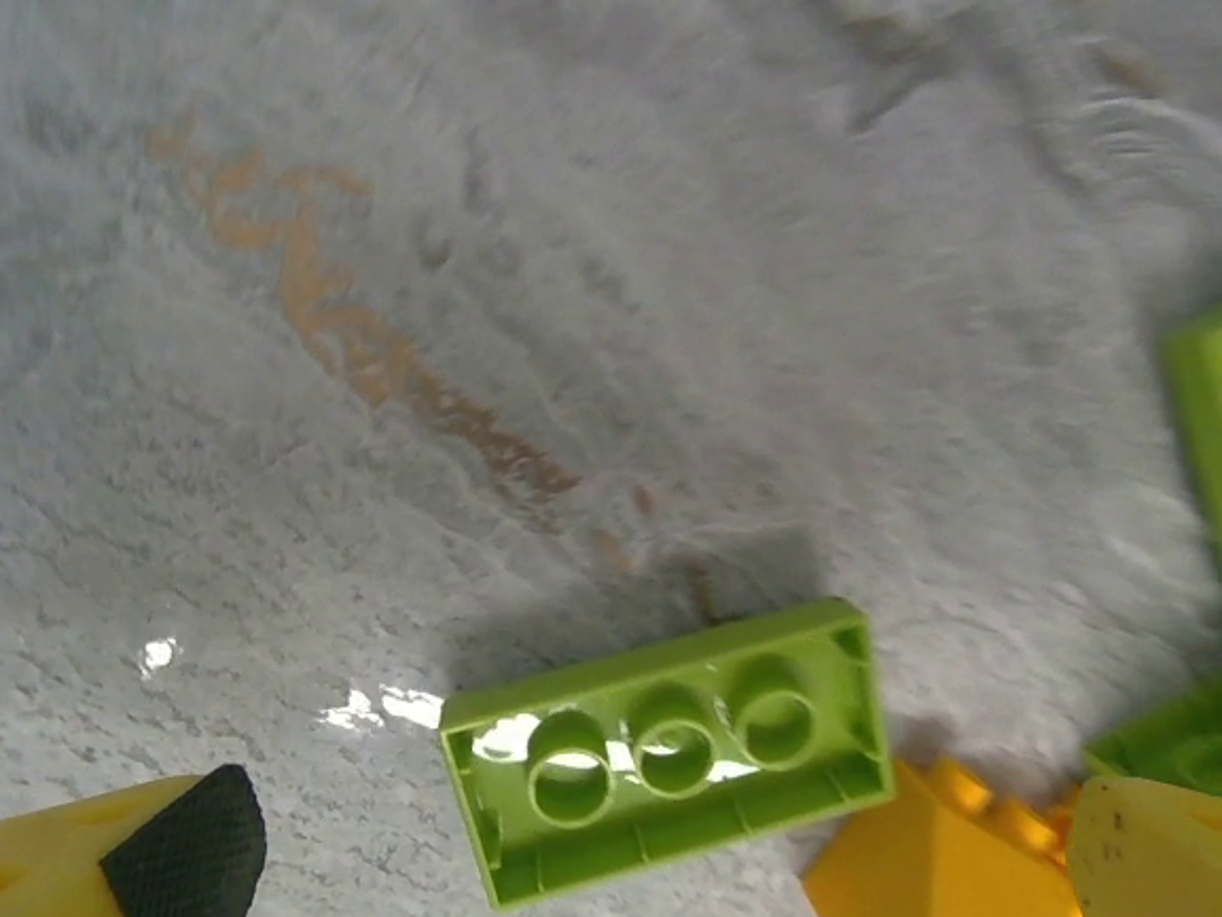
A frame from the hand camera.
> Imagine a barrier running down the right edge of the frame. Which would be nearer to it sideways, the green lego at <598, 771> or the orange lego at <941, 894>?
The orange lego.
> Which side edge, left or right, would the orange lego at <941, 894> leave the frame through if it took the shortest horizontal path out?
Right.
